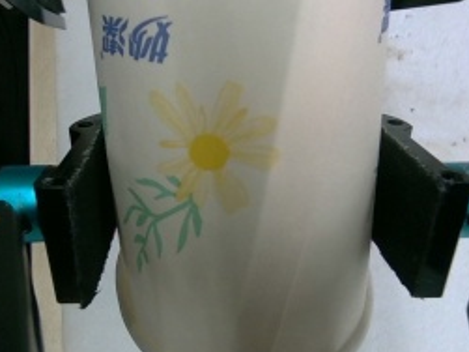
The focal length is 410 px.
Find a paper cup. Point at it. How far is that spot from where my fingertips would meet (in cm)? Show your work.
Where the fingertips would meet: at (235, 186), depth ≈ 11.2 cm
Paper cup: at (240, 23), depth ≈ 6.4 cm
Forward = object depth - fingertip depth = 6.4 - 11.2 = -4.8 cm
Right of the fingertips ≈ -0.3 cm
Down from the fingertips ≈ -2.9 cm
Straight-line distance = √(forward² + right² + down²) = √((-4.8)² + (-0.3)² + (-2.9)²) = 5.6 cm
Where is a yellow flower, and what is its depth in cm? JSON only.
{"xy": [215, 139], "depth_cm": 7.2}
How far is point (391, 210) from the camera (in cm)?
9.3
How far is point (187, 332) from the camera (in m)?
0.085
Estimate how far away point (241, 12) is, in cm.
6.4
